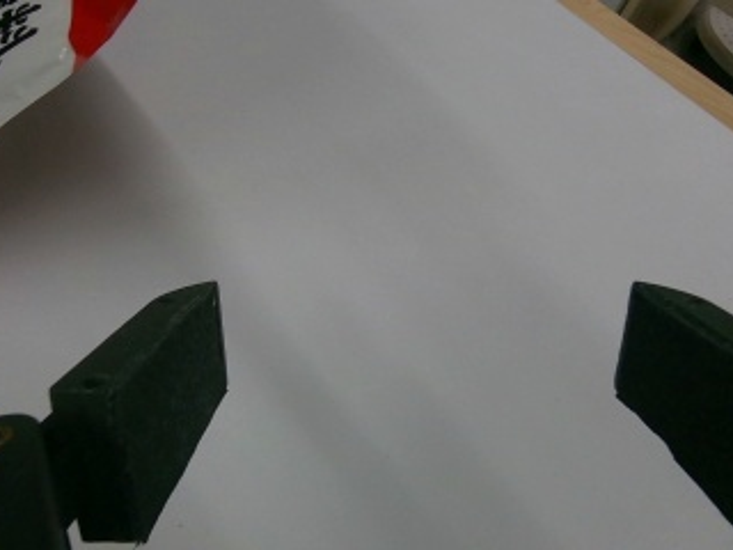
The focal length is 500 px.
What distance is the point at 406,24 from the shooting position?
327mm

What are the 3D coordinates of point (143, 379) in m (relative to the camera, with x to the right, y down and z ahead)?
(-0.031, 0.014, 0.070)

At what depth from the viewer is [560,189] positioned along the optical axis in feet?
0.885

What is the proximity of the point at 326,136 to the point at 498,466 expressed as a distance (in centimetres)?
17.6

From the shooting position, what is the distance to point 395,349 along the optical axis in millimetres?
202

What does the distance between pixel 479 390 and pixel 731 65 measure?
1793mm

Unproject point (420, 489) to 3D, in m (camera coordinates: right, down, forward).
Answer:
(0.019, 0.076, 0.175)

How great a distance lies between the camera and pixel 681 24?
163.1 centimetres

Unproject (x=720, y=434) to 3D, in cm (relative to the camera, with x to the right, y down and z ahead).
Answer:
(5.1, 2.3, 7.0)

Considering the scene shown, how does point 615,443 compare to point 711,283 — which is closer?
point 615,443

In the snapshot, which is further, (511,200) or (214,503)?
(511,200)

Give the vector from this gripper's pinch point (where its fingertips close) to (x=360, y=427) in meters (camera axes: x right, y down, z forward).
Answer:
(-0.014, 0.050, 0.071)

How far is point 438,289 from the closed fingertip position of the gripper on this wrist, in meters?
0.111

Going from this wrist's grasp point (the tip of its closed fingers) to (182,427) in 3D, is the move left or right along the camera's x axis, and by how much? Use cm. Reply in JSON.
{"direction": "left", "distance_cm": 4.1}

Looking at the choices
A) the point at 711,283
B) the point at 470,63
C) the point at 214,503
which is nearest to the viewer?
the point at 214,503

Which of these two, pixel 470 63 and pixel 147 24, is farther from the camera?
pixel 470 63

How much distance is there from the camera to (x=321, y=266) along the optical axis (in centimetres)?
21.6

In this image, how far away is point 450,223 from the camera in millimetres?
243

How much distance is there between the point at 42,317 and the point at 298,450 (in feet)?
0.347

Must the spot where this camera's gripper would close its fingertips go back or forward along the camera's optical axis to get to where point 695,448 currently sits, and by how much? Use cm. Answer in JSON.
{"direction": "back", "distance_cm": 3.7}

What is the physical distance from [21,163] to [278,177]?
10.9 centimetres

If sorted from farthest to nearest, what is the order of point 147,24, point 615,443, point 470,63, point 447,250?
point 470,63 > point 147,24 > point 447,250 > point 615,443

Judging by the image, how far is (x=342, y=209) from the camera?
0.235 meters

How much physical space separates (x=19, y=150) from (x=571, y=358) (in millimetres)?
258

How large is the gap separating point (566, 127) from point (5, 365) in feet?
0.990

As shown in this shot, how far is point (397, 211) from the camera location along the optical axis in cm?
24.0

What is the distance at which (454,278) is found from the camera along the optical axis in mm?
226
